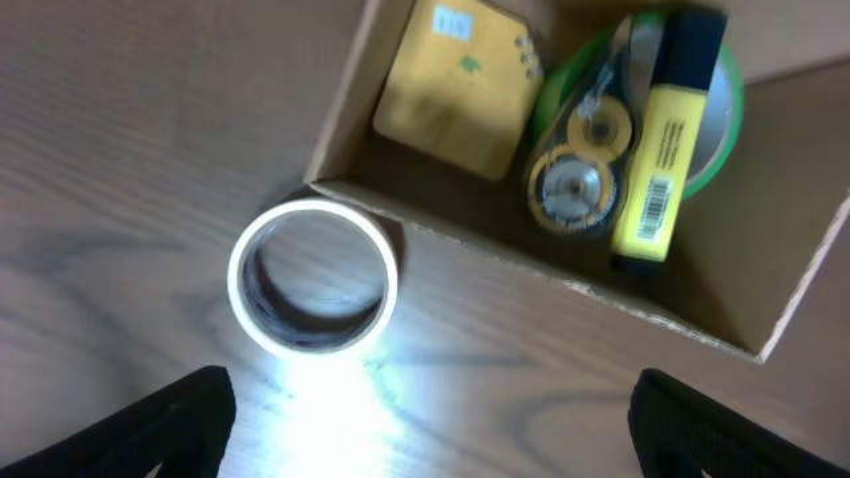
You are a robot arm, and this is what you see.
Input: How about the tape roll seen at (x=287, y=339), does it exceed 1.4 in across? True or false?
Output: true
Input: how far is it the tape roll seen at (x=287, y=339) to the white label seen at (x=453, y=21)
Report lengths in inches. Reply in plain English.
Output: They're about 7.7 in apart.
